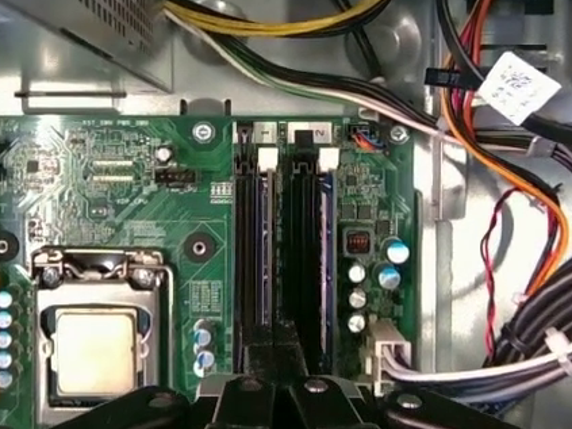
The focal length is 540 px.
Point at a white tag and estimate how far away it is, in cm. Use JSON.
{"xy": [514, 89], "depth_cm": 12.2}
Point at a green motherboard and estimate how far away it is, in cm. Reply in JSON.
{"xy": [15, 272], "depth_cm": 20.0}
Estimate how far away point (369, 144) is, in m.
0.195
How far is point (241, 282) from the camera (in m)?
0.186
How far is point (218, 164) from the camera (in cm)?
20.0
